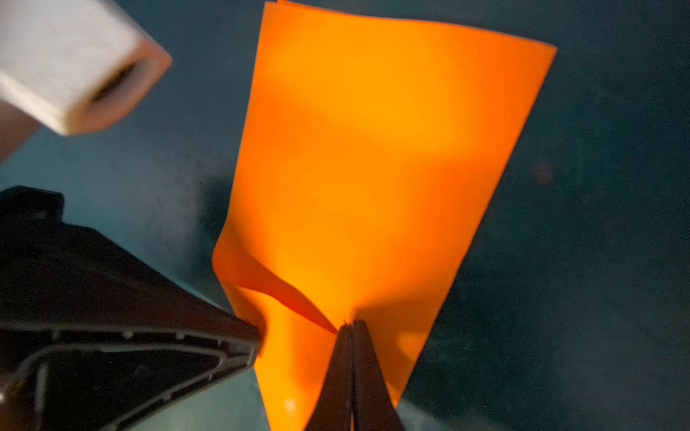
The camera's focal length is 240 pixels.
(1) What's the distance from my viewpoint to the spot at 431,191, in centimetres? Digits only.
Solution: 8.1
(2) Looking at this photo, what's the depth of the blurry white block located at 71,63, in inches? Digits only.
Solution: 2.4
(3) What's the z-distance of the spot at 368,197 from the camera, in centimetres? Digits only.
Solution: 8.7
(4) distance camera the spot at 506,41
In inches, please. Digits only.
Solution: 2.7
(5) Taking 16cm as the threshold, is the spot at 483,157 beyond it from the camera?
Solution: No
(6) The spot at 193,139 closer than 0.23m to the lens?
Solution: Yes
